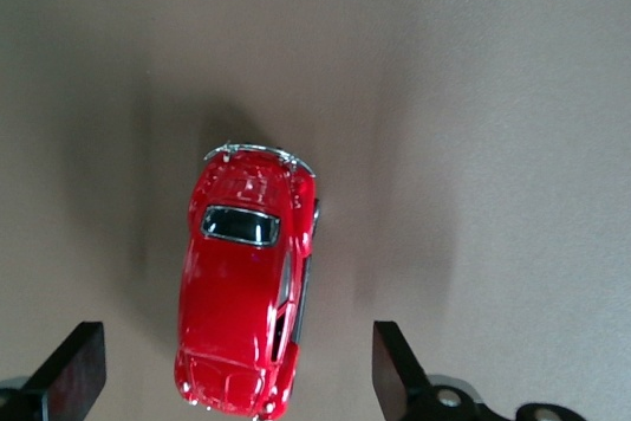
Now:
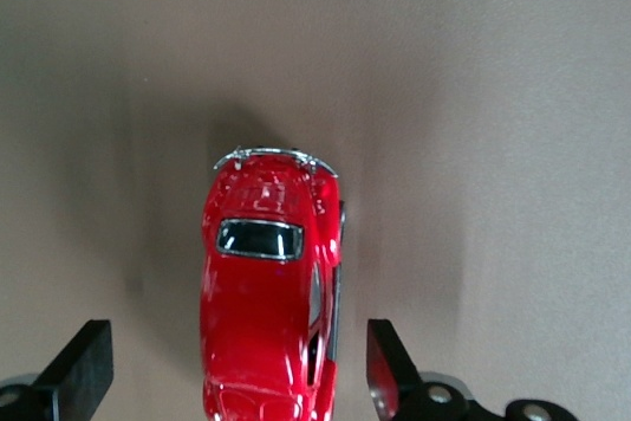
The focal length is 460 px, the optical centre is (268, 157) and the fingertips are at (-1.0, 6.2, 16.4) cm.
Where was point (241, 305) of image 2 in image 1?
[218, 284]
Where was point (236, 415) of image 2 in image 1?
[204, 387]
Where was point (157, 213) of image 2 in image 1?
[149, 197]
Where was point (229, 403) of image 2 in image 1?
[199, 376]
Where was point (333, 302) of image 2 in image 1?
[301, 289]
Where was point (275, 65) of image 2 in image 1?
[269, 70]
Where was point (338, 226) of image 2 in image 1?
[311, 221]
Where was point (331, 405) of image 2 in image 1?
[290, 383]
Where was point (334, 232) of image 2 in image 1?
[308, 226]
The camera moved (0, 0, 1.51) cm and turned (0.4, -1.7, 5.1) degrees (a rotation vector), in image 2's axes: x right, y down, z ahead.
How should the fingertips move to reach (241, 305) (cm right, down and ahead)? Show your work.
In image 1: (218, 284)
Lens distortion: small
Corrected for the turn = (218, 284) rotated by (-0.4, 1.7, -5.1) degrees = (243, 290)
Parallax in y = 290 − 305 = -15 px
Pixels from centre = 290 − 157 = 133 px
Depth = (focal length × move down − pixels from centre × move ahead) / parallax = (460 × 0 − 133 × 1.51) / (-15) = (0 − 200.83) / (-15) = -200.83 / (-15) = 13.4 cm
Right of the camera = (x − centre x) × depth / focal length = (241 − 268) × 13.4 / 460 = -0.8 cm
Down from the camera = (y − centre y) × depth / focal length = (305 − 157) × 13.4 / 460 = 4.3 cm
Offset = (right, down, depth) − fingertips = (-0.8, 4.3, 13.4) − (-1.0, 6.2, 16.4) = (0.2, -1.9, -3.0) cm
Between the fingers? no
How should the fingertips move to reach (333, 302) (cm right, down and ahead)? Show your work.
In image 1: (301, 289)
Lens distortion: small
Corrected for the turn = (301, 289) rotated by (-0.4, 1.7, -5.1) degrees = (327, 289)
Parallax in y = 289 − 302 = -13 px
Pixels from centre = 289 − 157 = 132 px
Depth = (focal length × move down − pixels from centre × move ahead) / parallax = (460 × 0 − 132 × 1.51) / (-13) = (0 − 199.32) / (-13) = -199.32 / (-13) = 15.3 cm
Right of the camera = (x − centre x) × depth / focal length = (333 − 268) × 15.3 / 460 = 2.2 cm
Down from the camera = (y − centre y) × depth / focal length = (302 − 157) × 15.3 / 460 = 4.8 cm
Offset = (right, down, depth) − fingertips = (2.2, 4.8, 15.3) − (-1.0, 6.2, 16.4) = (3.2, -1.4, -1.1) cm
Between the fingers? maybe
